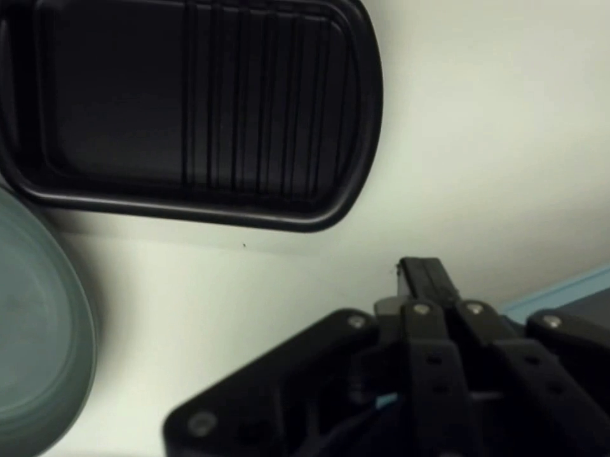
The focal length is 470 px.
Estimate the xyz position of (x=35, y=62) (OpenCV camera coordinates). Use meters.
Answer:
(-0.187, -0.116, 0.337)

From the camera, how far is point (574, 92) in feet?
1.030

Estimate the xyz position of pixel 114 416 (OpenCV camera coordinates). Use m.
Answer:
(-0.167, 0.165, 0.419)

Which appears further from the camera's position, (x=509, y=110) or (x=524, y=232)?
(x=524, y=232)

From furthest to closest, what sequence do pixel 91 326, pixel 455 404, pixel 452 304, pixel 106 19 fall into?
pixel 91 326
pixel 106 19
pixel 452 304
pixel 455 404

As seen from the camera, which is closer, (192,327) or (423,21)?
(423,21)

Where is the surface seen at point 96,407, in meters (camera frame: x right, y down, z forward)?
(-0.182, 0.157, 0.418)

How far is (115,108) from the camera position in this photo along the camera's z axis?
1.127 ft

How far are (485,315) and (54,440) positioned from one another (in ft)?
1.274

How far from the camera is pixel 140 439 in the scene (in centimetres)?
42.2

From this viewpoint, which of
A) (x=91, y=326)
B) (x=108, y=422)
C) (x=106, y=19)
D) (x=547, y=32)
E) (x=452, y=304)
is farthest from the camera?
(x=108, y=422)

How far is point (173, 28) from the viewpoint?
324 millimetres

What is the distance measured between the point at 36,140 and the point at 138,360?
7.50 inches

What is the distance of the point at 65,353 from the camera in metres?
0.395

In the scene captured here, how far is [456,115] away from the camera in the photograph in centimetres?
32.6

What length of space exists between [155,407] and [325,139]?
274 mm

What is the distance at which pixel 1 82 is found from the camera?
1.052 feet

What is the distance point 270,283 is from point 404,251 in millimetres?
109

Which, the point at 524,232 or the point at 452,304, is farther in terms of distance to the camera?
the point at 524,232

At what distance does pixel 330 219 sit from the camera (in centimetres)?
33.1

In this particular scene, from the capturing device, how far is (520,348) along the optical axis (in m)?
0.099

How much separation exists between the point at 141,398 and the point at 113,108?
0.244 metres

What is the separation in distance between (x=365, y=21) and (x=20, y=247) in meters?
0.308
